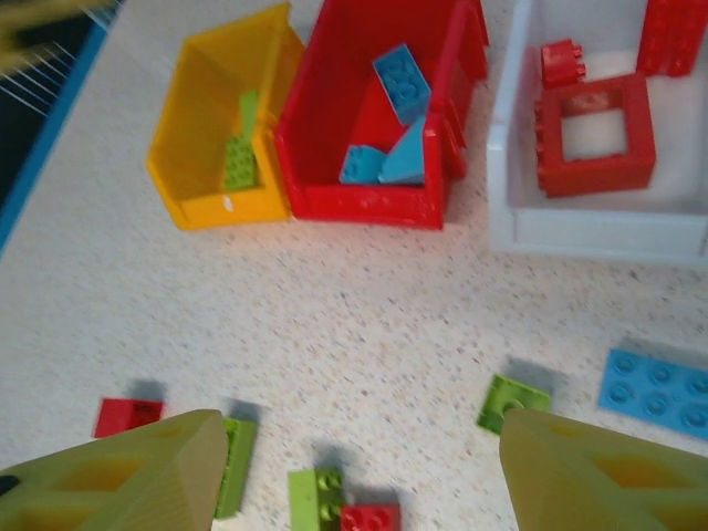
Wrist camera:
**how far sideways is the small square lime green brick near <507, 393> from the tool tip
(Unit: cm) No need to be exact. Say it as you would aloud.**
Right: eight centimetres

**Should the TCP slide left or right to align with the white bin near <657, 226>?**
Right

**What forward advance puts the fingertips level with the white bin near <657, 226>? (Unit: cm) No need to be exact. Say it as you would aloud.**
Fourteen centimetres

**Left or right of the gripper: the blue brick near <662, 393>?**
Right

**how far forward along the approach axis is the blue brick near <662, 393> relative to the finger tips
(Unit: cm) No need to be exact. Say it as you would aloud.**
Ten centimetres

